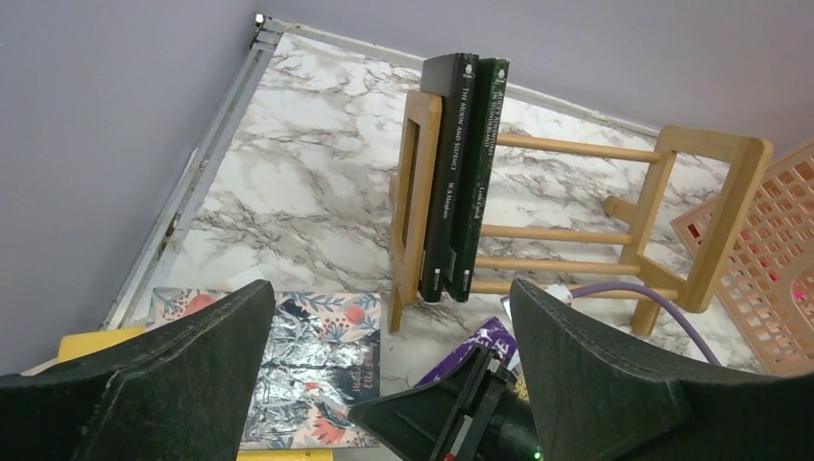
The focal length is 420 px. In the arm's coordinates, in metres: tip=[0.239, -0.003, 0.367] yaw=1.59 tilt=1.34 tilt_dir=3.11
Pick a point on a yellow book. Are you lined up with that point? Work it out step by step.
Yellow book: at (77, 345)
Spot straight below the gripper: (345, 378)
Error right in the picture ~ -0.230 m
Error up in the picture ~ 0.026 m
Picture right, in the arm's axes = (cos(yaw), sin(yaw)) = (cos(1.59), sin(1.59)) = (-0.019, 1.000)
Picture up, in the arm's axes = (-sin(yaw), cos(yaw)) = (-1.000, -0.019)
Move = error right * picture right + error up * picture up = -0.230 * (-0.019, 1.000) + 0.026 * (-1.000, -0.019) = (-0.022, -0.230) m
Goal = tip + move = (0.239, -0.003) + (-0.022, -0.230) = (0.217, -0.233) m
Distance to move = sqrt((-0.022)**2 + (-0.230)**2) = 0.231 m
Lined up (within 0.02 m)? 0.231 >= 0.02, so no
